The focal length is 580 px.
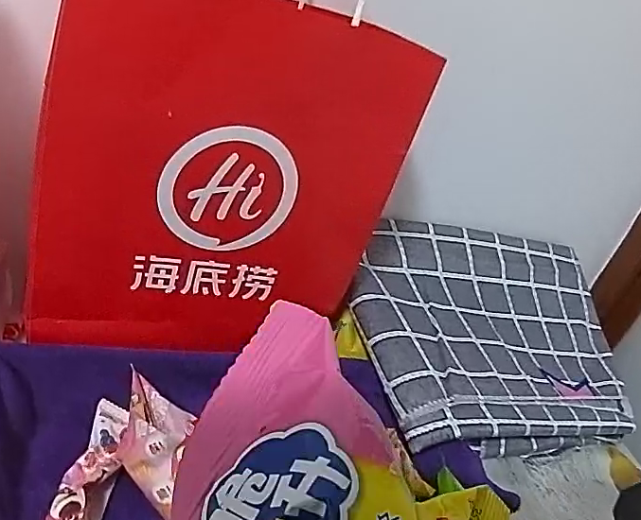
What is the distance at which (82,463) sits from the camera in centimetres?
29.1

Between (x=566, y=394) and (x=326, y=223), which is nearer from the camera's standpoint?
(x=326, y=223)

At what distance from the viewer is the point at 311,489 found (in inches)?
3.85

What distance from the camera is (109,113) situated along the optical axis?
292 mm

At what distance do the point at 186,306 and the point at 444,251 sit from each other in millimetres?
279

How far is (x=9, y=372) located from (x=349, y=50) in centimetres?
27.5

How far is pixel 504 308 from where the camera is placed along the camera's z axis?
0.569m

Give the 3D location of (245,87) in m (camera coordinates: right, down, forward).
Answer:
(-0.039, -0.097, 0.313)

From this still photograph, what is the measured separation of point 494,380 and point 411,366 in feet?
0.296

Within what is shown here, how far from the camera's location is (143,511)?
293mm

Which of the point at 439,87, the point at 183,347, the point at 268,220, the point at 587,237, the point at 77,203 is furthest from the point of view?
the point at 587,237

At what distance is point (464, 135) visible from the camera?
0.536 metres

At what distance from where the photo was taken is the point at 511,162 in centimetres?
57.4

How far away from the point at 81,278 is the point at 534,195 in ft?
1.549

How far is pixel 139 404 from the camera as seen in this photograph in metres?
0.305

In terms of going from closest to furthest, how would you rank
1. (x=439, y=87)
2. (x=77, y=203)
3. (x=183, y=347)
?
1. (x=77, y=203)
2. (x=183, y=347)
3. (x=439, y=87)

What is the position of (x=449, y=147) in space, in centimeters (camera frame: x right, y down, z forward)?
(12.0, -11.1, 53.7)

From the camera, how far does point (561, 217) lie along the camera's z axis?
647 mm

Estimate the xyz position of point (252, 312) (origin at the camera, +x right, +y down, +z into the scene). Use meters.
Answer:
(-0.047, 0.036, 0.401)

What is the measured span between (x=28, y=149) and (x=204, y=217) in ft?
0.502

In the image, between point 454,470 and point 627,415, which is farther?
point 627,415

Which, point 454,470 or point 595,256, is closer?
point 454,470

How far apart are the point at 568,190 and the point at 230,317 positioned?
0.432 meters
